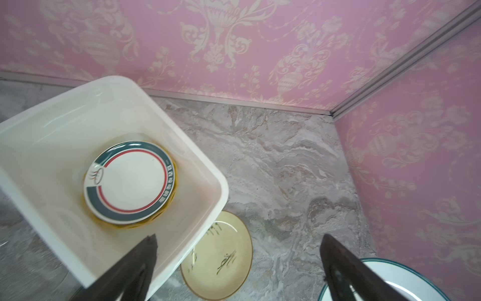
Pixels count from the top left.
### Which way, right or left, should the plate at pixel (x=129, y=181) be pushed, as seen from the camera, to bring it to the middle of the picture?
Right

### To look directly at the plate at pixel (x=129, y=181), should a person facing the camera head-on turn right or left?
Right

